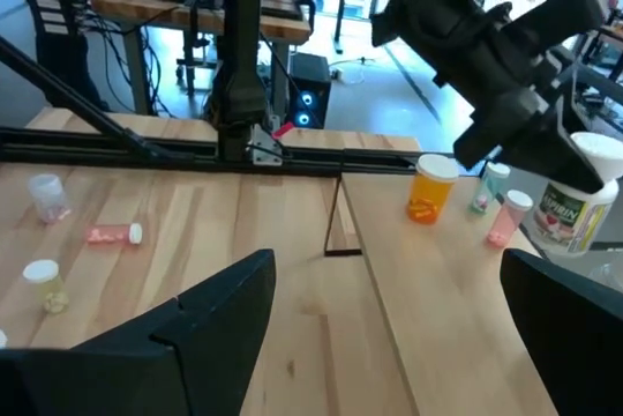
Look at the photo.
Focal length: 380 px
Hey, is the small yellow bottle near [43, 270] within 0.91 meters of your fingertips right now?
Yes.
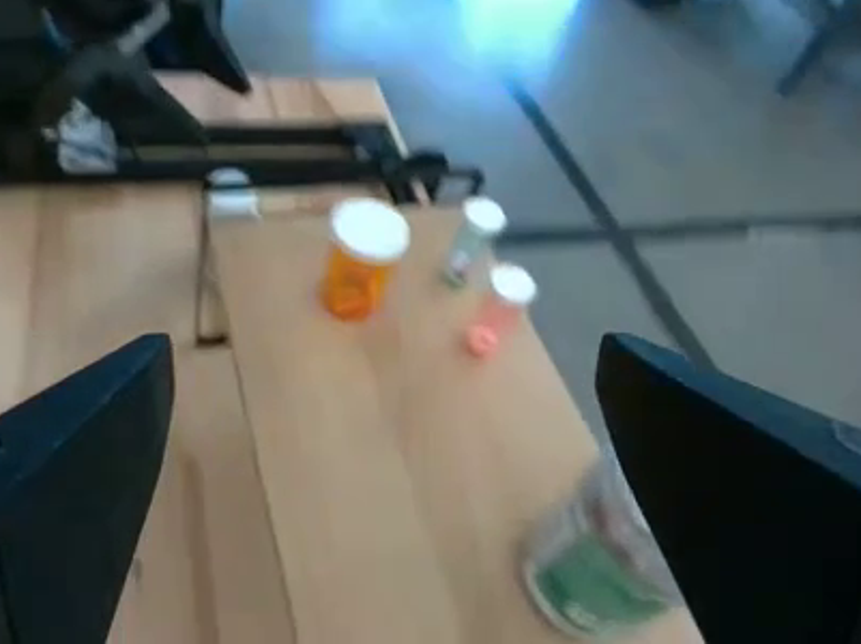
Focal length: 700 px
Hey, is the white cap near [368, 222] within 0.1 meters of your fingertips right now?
No.
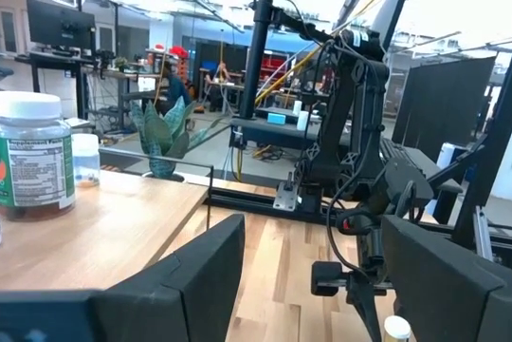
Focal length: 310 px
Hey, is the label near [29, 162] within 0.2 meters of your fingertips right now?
No.
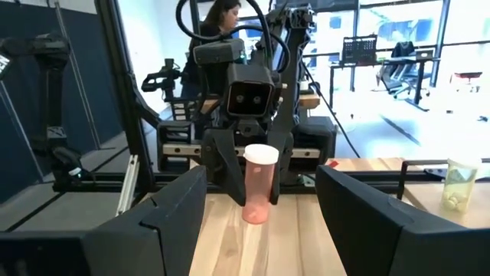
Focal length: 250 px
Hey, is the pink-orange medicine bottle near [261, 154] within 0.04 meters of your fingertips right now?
No.
